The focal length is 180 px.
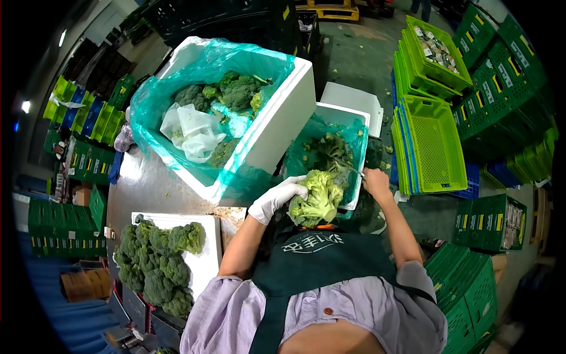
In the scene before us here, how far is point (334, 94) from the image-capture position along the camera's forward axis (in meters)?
1.33

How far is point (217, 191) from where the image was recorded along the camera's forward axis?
0.36m

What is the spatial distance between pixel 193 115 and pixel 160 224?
462 millimetres

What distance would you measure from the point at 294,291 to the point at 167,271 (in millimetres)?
537

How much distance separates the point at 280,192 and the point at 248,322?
0.26 m

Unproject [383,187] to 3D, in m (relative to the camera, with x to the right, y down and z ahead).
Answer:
(0.256, 0.016, 0.447)

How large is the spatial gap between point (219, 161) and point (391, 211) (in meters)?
0.46

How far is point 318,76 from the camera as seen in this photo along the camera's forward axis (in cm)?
140.9

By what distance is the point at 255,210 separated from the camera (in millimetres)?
381

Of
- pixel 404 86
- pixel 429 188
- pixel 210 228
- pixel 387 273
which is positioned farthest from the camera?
pixel 404 86

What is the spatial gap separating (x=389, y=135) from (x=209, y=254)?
143.9cm

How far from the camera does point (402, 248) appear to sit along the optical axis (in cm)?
34.5

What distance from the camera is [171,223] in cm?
58.4

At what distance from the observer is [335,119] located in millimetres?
1069

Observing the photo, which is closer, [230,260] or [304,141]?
[230,260]

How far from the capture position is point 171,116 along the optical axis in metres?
0.49

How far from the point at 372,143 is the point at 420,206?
0.63m

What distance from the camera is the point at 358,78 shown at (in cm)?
139.2

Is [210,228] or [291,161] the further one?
[291,161]

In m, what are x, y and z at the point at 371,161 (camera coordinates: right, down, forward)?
(0.636, -0.155, 1.300)

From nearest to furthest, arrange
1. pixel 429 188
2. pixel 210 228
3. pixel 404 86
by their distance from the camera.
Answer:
pixel 210 228 → pixel 429 188 → pixel 404 86

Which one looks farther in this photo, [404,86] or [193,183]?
[404,86]

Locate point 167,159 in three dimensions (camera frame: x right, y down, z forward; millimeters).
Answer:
(-318, -57, 392)
